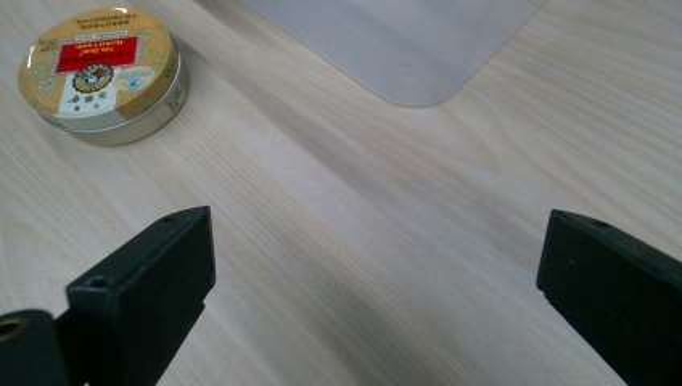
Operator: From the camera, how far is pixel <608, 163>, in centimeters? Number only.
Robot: 16.2
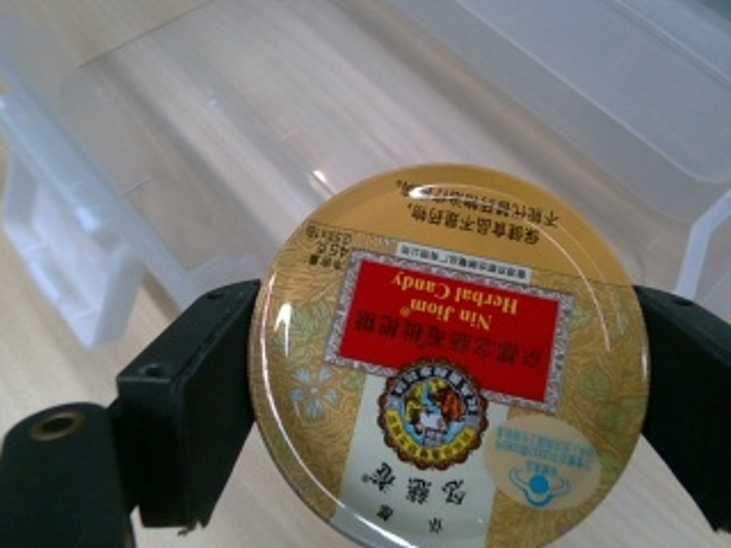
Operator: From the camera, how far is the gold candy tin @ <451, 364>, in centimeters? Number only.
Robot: 7.8
